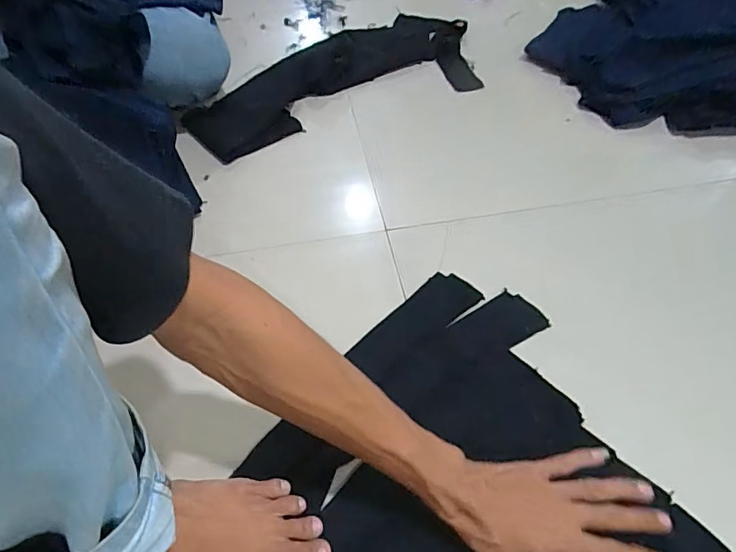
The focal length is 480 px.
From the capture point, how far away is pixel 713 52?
0.78 m

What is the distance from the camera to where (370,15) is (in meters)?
0.95

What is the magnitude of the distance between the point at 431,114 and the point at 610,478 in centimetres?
60.0

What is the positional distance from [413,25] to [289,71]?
0.946 feet

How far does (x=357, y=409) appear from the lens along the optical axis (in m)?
0.33

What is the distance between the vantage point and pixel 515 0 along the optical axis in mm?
1076

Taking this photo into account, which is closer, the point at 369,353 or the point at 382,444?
the point at 382,444

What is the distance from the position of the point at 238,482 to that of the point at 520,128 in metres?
0.68

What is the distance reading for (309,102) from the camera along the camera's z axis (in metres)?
0.79

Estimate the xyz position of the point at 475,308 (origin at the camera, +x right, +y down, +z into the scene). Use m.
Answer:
(0.116, 0.037, 0.554)

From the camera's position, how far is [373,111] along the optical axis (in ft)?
2.67

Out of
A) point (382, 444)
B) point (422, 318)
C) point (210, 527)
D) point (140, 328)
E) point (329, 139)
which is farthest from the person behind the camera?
point (329, 139)

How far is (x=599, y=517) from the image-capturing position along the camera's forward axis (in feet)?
1.34

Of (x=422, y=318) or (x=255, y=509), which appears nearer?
(x=255, y=509)

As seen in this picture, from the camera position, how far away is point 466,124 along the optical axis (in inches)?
32.46

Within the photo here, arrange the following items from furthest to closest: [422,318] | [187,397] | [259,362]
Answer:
[422,318]
[187,397]
[259,362]

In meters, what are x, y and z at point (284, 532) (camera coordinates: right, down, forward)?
(-0.073, 0.219, 0.395)

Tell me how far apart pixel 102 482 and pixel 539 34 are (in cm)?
95.7

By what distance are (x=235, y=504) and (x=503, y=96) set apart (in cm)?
73.9

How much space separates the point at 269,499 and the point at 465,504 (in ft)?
0.54

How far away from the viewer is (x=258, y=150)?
713 millimetres

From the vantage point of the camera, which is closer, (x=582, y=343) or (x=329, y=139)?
(x=582, y=343)

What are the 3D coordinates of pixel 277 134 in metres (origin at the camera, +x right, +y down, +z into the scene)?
(-0.143, -0.219, 0.731)
